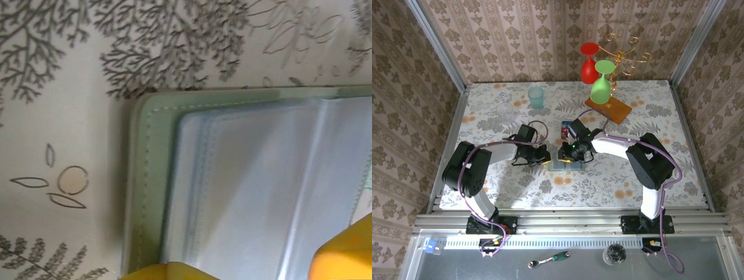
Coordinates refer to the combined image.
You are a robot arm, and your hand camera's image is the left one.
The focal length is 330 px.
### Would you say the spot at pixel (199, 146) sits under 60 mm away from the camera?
Nope

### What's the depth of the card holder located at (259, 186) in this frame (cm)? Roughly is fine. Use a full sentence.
The card holder located at (259, 186) appears at a camera distance of 12 cm.

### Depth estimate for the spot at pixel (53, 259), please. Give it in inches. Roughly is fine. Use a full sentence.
The spot at pixel (53, 259) has a depth from the camera of 3 in.

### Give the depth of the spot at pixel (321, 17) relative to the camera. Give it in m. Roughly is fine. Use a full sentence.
Relative to the camera, the spot at pixel (321, 17) sits at a depth of 0.12 m.

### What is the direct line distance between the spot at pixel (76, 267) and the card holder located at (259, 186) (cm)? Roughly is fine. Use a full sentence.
The spot at pixel (76, 267) and the card holder located at (259, 186) sit about 7 cm from each other.

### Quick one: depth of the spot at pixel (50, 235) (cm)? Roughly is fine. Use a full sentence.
The spot at pixel (50, 235) is at a depth of 7 cm.

